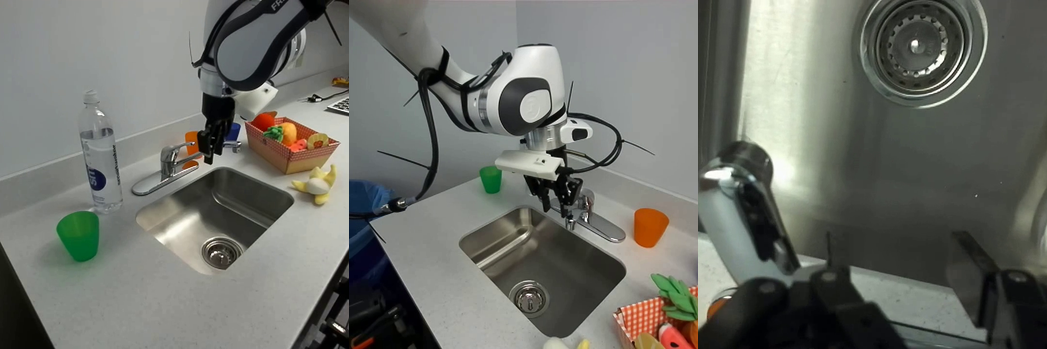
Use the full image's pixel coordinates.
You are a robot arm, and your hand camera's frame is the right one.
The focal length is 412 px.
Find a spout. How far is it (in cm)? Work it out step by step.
Pixel: (722, 221)
Endpoints: (705, 229), (777, 207)
Size in pixels = √((777 − 705)² + (229 − 207)²) = 75 px
Actual size ≈ 2.6 cm
Depth = focal length × actual size ÷ size in pixels = 412 × 2.6 ÷ 75 = 14.3 cm
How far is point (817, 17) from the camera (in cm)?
38.5
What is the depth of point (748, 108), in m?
0.417
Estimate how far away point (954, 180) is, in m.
0.425
